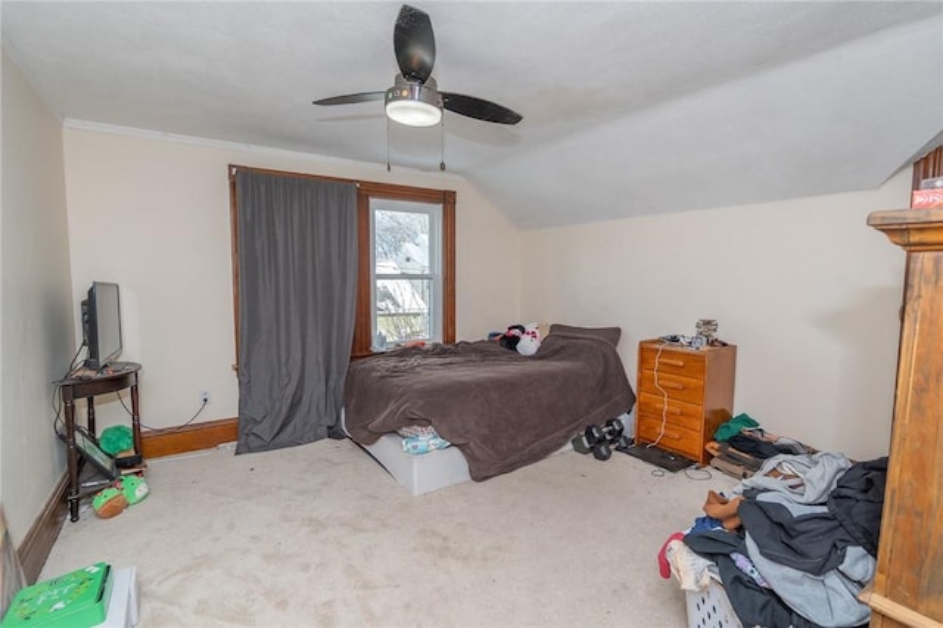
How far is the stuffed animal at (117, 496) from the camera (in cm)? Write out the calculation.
Opposite edges: (93, 512), (146, 480)
Physical span ≈ 34.2 cm
Span in the image = √((146 - 93)² + (512 - 480)²) = 62 px
Focal length ≈ 480 px
Distance = focal length × physical span / span in the image = 480 × 34.2 / 62 = 264.8 cm
